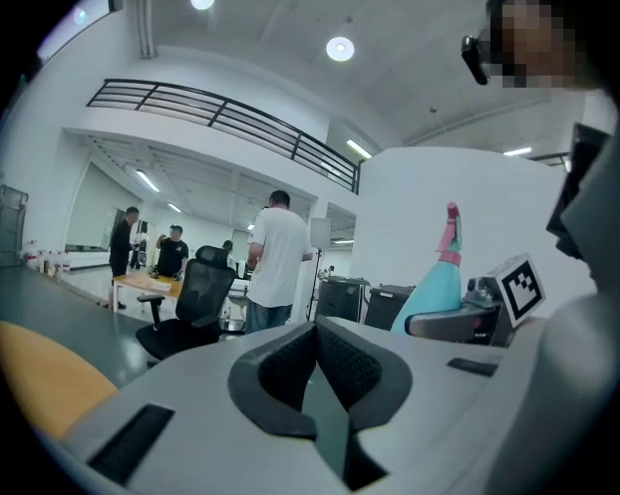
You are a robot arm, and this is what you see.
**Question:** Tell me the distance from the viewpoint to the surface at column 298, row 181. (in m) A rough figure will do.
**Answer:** Along the camera's viewing axis, the surface at column 298, row 181 is 2.32 metres out.

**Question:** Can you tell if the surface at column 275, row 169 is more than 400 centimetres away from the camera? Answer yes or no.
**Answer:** No

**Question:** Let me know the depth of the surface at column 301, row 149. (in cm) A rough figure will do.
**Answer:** The range from the camera to the surface at column 301, row 149 is 249 centimetres.

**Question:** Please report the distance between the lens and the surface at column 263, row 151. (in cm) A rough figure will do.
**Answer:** The surface at column 263, row 151 is at a depth of 203 centimetres.

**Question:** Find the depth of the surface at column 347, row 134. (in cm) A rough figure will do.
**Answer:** The surface at column 347, row 134 is at a depth of 390 centimetres.

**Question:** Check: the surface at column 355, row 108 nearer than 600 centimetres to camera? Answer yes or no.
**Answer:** Yes

